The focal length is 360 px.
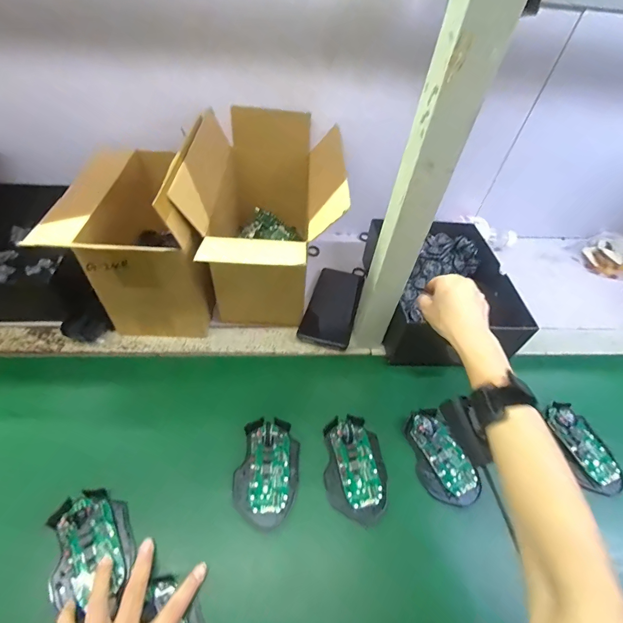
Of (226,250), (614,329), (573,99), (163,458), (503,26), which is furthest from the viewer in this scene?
(573,99)

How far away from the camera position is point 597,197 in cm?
84.0

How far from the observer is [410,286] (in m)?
0.578

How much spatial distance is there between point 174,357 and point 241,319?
0.112 meters

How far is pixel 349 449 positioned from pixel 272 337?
0.660 feet

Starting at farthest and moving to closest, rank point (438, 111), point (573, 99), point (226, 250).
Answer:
point (573, 99) → point (226, 250) → point (438, 111)

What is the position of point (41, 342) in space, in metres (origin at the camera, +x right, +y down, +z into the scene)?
(-0.395, 0.045, 0.523)

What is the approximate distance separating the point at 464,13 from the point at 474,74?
1.54 inches

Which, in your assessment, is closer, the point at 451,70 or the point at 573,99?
the point at 451,70

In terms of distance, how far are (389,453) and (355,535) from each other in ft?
0.371

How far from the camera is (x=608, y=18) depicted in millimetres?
706

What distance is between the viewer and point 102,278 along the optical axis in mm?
438

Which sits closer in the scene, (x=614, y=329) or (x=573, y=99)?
(x=614, y=329)

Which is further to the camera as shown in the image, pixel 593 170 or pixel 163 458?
pixel 593 170

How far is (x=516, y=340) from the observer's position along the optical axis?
1.670ft

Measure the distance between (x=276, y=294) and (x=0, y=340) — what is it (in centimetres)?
40.9

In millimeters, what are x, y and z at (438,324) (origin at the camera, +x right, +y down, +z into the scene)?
(144, 15, 407)

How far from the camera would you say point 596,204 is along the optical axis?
844mm

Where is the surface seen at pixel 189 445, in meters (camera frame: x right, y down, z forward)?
(-0.181, 0.200, 0.531)

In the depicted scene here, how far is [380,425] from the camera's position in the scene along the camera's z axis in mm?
518

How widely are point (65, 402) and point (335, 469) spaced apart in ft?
1.225

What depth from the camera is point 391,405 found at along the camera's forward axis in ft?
1.718

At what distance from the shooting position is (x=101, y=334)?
20.85 inches
